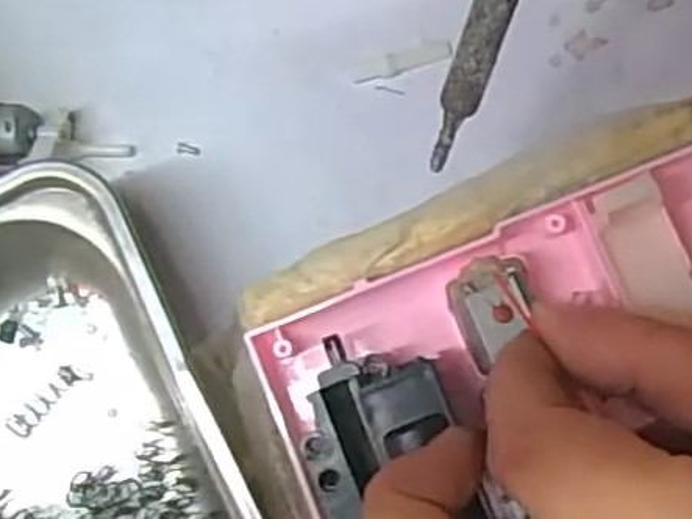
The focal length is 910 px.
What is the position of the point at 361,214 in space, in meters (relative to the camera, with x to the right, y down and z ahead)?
(0.005, -0.013, 0.270)

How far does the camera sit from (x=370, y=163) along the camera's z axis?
0.272m

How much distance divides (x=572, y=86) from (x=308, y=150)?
8.1 centimetres

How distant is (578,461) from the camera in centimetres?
16.0

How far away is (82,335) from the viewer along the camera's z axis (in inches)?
10.41

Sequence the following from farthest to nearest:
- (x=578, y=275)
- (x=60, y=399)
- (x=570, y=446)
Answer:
(x=60, y=399), (x=578, y=275), (x=570, y=446)

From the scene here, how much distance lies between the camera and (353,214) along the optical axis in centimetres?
27.0

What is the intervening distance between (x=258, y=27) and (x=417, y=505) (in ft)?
0.546

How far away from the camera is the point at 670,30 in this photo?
271mm

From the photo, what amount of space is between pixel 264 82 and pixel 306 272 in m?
0.075

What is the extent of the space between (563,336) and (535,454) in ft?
0.132

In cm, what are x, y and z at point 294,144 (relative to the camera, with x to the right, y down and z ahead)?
(-1.6, -3.5, 27.4)

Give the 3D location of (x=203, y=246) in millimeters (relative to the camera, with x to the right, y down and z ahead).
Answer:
(-43, -4, 273)

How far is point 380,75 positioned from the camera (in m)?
0.275

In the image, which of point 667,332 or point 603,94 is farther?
point 603,94

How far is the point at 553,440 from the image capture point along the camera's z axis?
16.5 centimetres

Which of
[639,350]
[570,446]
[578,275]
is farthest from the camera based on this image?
[578,275]

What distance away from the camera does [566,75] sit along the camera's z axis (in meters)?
0.272

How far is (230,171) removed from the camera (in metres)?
0.275

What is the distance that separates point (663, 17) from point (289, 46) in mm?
113

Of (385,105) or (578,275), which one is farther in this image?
(385,105)

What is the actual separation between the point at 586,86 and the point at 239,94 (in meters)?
0.105

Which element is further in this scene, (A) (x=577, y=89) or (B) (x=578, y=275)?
(A) (x=577, y=89)
